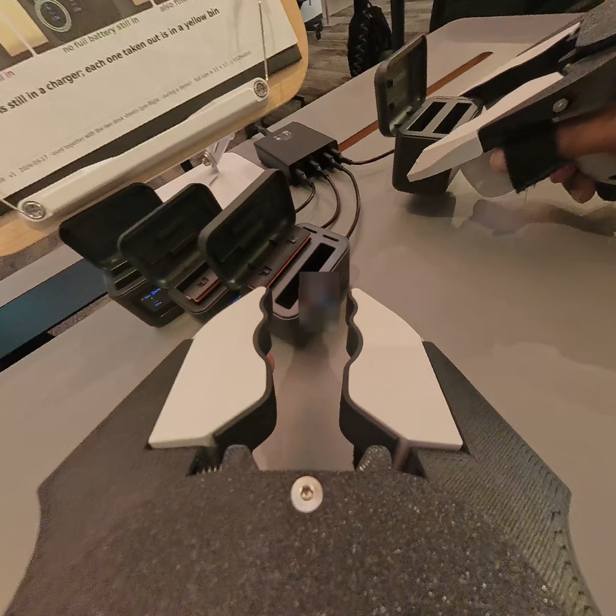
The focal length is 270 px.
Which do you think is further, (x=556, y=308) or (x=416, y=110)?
(x=416, y=110)

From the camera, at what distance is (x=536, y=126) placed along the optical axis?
0.491 ft

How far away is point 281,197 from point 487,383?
17.3cm

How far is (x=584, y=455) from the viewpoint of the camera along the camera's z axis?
0.129 metres

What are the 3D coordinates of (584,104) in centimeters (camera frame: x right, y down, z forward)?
(13.8, -10.2, 13.2)

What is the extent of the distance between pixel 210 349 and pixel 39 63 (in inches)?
9.47

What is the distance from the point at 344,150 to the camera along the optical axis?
0.350 metres

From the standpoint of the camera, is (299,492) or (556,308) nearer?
(299,492)

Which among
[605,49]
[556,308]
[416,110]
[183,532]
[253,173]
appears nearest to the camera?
[183,532]

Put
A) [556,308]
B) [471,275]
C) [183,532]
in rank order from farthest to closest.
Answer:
[471,275], [556,308], [183,532]

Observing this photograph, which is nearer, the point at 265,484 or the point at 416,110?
the point at 265,484

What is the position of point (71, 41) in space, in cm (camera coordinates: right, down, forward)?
(-15.7, -17.7, 18.0)

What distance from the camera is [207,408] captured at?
2.69 inches

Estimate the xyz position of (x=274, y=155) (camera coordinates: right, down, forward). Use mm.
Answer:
(-41, -186, 327)

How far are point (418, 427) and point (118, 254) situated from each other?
0.267 meters

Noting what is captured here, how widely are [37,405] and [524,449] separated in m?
0.326

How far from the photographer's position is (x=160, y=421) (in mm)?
65

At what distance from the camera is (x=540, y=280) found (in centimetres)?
18.6

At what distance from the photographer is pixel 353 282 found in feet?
0.734

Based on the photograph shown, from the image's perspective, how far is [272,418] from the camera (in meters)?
0.076

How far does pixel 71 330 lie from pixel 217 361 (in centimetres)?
28.0

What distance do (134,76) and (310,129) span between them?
0.678 feet

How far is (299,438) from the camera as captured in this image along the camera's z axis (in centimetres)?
16.4
